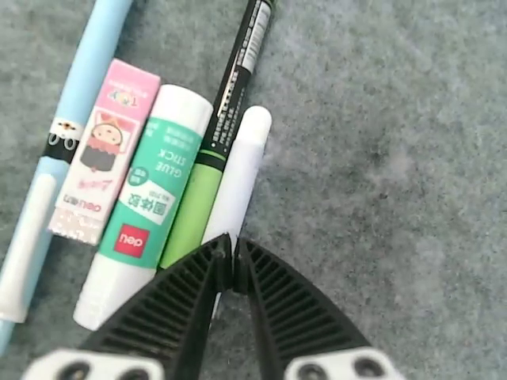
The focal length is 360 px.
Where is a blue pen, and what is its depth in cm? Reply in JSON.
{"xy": [21, 267], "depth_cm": 11.6}
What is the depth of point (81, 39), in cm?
13.2
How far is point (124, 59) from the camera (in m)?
0.135
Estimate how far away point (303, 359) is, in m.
0.076
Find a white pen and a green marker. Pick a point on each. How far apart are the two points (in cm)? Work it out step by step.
White pen: pixel (226, 219), depth ≈ 13.2 cm
Green marker: pixel (192, 215), depth ≈ 12.8 cm
Difference in the image plane ≈ 1.2 cm
Depth difference = 13.2 - 12.8 = 0.4 cm
Straight-line distance = sqrt(difference in the image plane^2 + depth difference^2) = sqrt(1.2^2 + 0.4^2) = 1.3 cm
